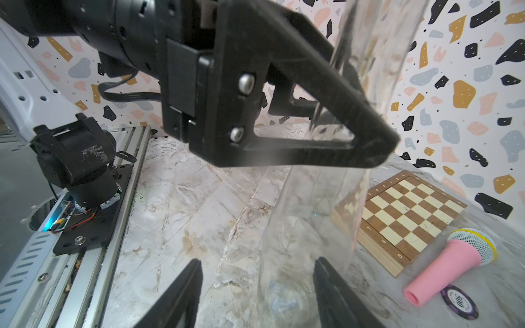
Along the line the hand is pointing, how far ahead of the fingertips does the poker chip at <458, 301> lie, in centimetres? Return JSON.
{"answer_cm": 8.8}
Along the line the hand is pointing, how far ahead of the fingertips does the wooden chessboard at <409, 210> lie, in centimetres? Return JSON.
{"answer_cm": 21.0}
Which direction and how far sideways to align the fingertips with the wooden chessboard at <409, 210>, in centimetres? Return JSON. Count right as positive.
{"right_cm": 27.9}
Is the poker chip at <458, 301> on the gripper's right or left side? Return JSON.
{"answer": "right"}
